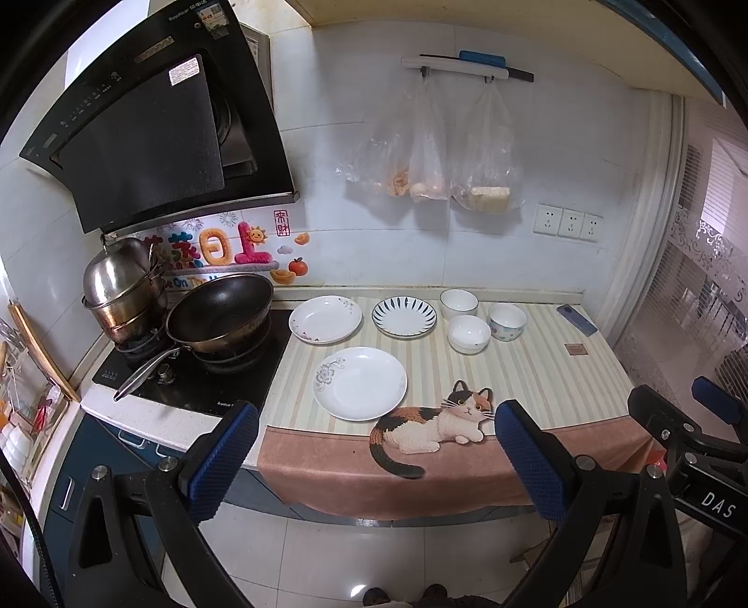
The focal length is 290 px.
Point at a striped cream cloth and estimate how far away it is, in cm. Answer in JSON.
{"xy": [562, 389], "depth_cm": 59.3}
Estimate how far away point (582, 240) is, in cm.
72.5
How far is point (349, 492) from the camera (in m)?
0.493
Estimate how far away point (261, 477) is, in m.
0.582
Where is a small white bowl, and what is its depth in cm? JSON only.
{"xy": [507, 319], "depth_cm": 74.7}
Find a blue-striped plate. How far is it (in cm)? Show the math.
Location: (401, 315)
Edge pixels: (372, 317), (436, 317)
Apparent size = 436 - 372 = 64 px
Physical size ~ 18.4 cm
Distance = focal length * physical size / apparent size = 290 * 18.4 / 64 = 83.4 cm
